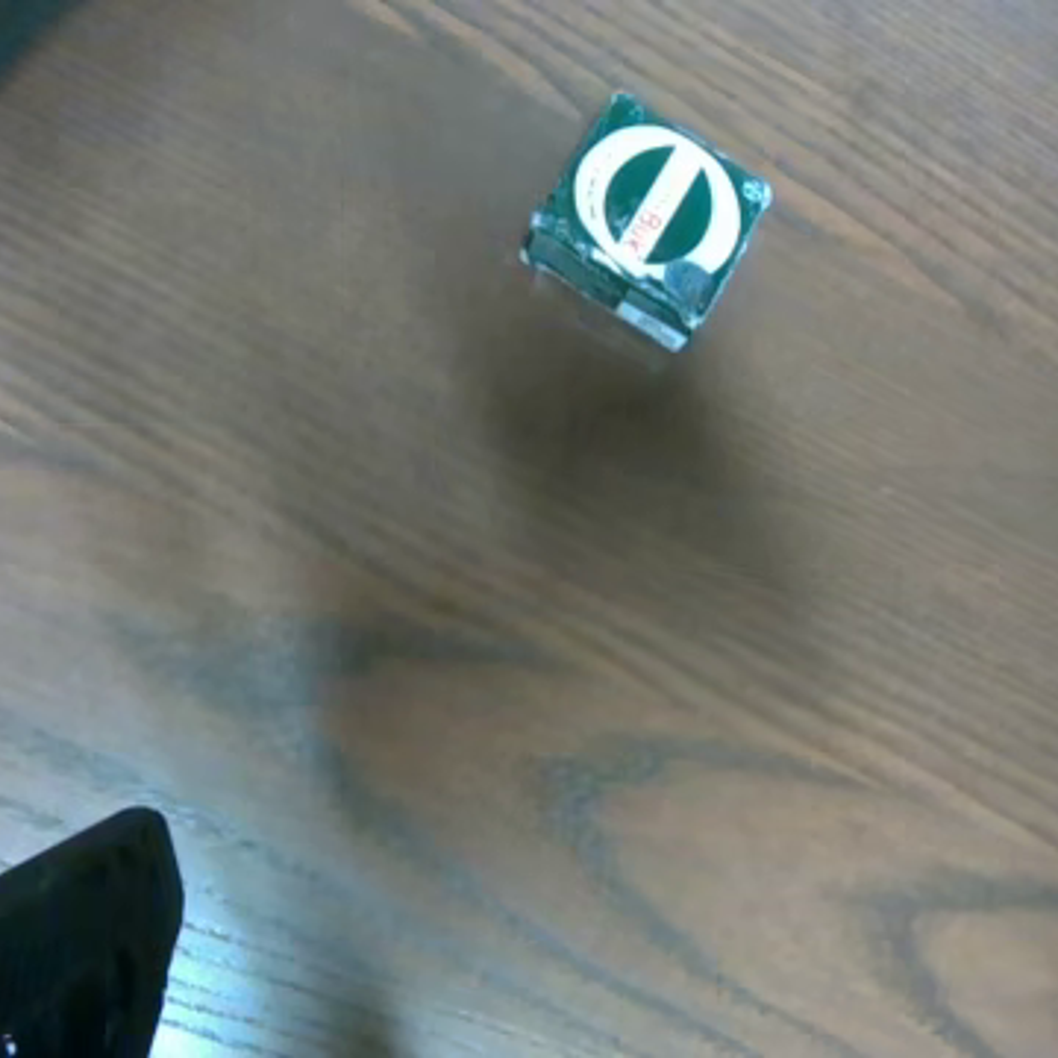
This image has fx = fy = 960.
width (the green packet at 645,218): 62 mm
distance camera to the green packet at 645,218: 300 mm
